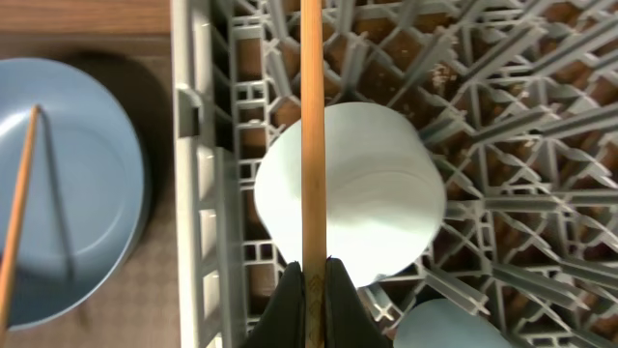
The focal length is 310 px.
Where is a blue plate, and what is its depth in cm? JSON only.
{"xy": [89, 193], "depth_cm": 27.6}
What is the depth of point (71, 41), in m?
0.295
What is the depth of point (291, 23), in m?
0.272
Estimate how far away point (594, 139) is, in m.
0.249
